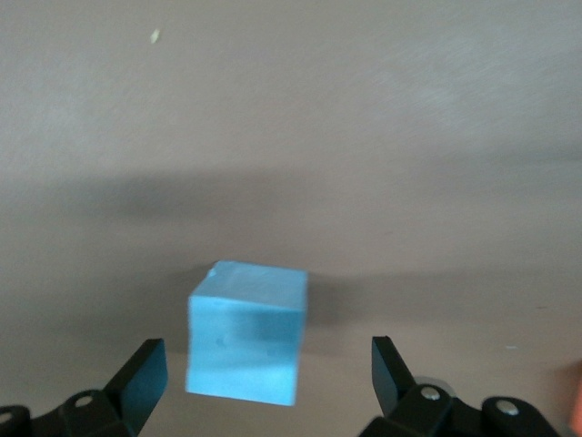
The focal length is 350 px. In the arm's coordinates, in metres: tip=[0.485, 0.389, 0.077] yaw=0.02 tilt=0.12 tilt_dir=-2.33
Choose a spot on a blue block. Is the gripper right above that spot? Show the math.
Blue block: pixel (247, 309)
Where the gripper would land: (275, 326)
Offset right in the picture ≈ -0.014 m
Offset up in the picture ≈ 0.010 m
Picture right, in the arm's axes = (cos(yaw), sin(yaw)) = (cos(0.02), sin(0.02)) = (1.000, 0.020)
Picture up, in the arm's axes = (-sin(yaw), cos(yaw)) = (-0.020, 1.000)
Move = offset right * picture right + offset up * picture up = -0.014 * (1.000, 0.020) + 0.010 * (-0.020, 1.000) = (-0.014, 0.010) m
Target = tip + move = (0.485, 0.389) + (-0.014, 0.010) = (0.471, 0.399) m
Length of the move = sqrt((-0.014)^2 + 0.010^2) = 0.017 m
Lined up (within 0.02 m)? 0.017 < 0.02, so yes
